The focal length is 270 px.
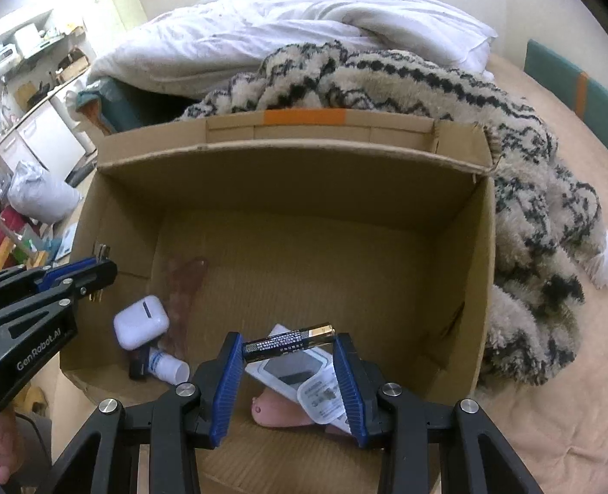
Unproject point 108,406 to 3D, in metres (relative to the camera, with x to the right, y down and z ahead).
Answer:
(-0.060, 0.048, 0.054)

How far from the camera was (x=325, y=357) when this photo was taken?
0.578ft

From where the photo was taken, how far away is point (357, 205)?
0.183 meters

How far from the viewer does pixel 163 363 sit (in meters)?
0.198

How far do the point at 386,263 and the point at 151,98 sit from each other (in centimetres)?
57.3

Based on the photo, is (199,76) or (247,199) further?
(199,76)

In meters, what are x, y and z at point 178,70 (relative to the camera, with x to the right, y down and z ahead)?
(-0.206, -0.311, 0.344)

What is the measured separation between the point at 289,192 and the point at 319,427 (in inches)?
7.03

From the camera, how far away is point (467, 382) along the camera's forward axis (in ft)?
0.291

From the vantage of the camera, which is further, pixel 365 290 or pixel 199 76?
pixel 199 76

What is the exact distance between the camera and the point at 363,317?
195mm

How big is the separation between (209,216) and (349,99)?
220 millimetres

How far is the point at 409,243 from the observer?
0.201m

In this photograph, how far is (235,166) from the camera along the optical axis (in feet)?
0.513

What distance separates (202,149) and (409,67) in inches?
12.10

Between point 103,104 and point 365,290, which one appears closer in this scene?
point 365,290

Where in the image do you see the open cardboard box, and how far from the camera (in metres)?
(292, 181), 0.168 metres

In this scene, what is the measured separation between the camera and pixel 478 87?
265mm
